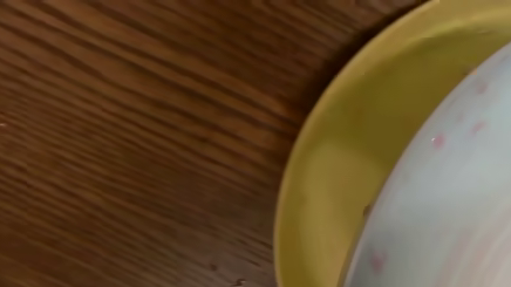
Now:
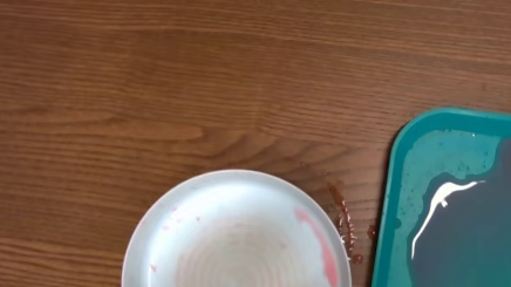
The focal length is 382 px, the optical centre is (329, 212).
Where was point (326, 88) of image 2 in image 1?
out of view
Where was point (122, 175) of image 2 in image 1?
out of view
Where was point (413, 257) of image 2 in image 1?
out of view
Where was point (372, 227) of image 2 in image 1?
out of view
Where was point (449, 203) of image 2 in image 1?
out of view
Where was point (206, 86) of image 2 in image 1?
out of view
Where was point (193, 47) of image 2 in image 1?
out of view
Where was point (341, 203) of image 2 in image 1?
out of view
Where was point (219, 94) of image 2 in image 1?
out of view
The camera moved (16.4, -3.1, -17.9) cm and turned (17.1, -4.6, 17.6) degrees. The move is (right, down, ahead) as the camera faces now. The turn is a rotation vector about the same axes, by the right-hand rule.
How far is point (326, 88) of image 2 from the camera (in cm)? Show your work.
Match in image 1: out of view, so can't triangulate
Depth ≈ 33.8 cm
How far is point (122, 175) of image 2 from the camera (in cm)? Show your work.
Match in image 1: out of view, so can't triangulate
Depth ≈ 34.1 cm
